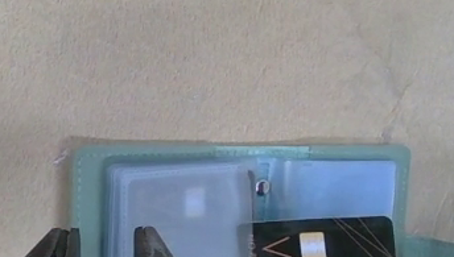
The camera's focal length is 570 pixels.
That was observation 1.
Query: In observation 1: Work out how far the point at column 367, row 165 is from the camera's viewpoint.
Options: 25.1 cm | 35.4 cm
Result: 25.1 cm
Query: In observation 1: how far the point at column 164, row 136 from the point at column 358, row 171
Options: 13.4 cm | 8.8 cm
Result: 8.8 cm
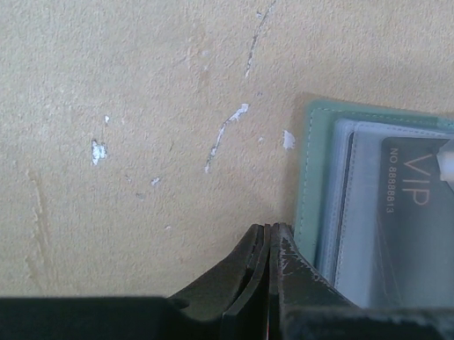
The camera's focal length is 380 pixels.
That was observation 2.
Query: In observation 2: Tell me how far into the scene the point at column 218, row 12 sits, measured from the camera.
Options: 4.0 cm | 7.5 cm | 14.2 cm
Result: 14.2 cm
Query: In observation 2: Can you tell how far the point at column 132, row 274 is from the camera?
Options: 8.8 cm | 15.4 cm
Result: 15.4 cm
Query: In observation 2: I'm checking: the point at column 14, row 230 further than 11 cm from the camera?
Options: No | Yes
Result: Yes
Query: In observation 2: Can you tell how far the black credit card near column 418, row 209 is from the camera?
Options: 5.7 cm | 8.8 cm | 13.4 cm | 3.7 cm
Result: 13.4 cm
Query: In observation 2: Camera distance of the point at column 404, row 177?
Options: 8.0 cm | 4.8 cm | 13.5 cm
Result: 13.5 cm
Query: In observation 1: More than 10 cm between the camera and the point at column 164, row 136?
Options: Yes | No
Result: Yes
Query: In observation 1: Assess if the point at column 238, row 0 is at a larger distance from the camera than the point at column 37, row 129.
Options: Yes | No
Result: Yes
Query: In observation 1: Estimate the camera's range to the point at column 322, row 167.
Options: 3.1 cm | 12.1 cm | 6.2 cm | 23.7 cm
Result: 23.7 cm
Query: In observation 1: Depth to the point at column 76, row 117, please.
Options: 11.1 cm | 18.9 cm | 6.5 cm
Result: 18.9 cm
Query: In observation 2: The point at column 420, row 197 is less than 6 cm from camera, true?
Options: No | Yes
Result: No
